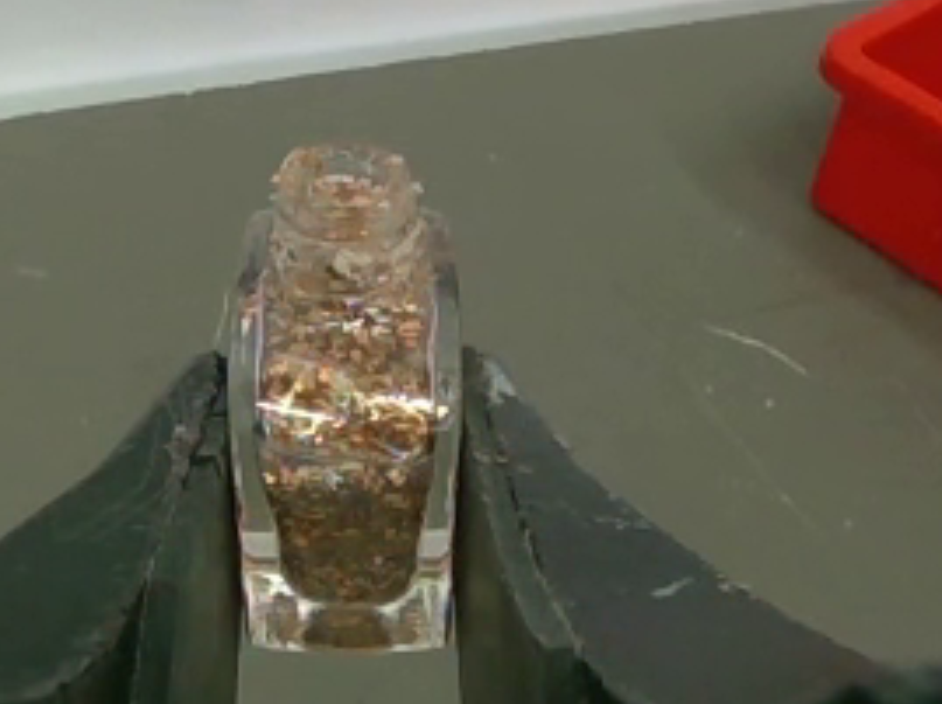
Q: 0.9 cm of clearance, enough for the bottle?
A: No
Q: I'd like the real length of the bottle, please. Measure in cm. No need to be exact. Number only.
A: 5
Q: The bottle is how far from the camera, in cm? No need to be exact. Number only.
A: 12
